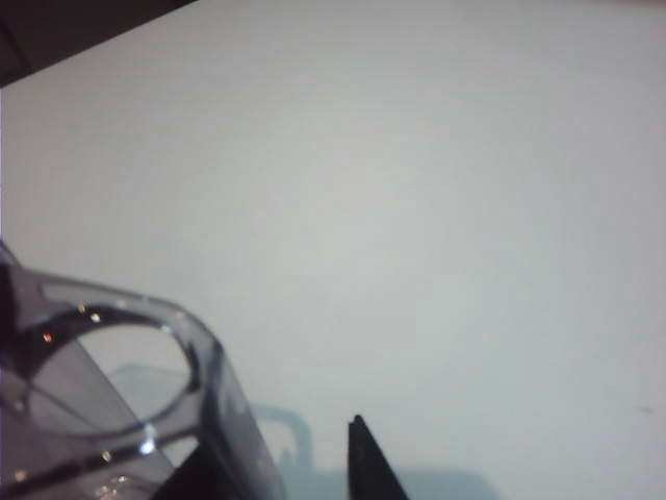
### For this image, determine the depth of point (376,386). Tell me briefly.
About 6.6 in from the camera.

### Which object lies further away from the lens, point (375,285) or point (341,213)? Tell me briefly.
Point (341,213) is further away.

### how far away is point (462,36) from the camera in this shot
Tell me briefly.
14.3 in from the camera.

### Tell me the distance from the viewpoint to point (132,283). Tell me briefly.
Its depth is about 9.1 in.

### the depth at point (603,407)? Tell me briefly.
5.8 in.

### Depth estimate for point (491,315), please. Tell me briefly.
7.1 in from the camera.

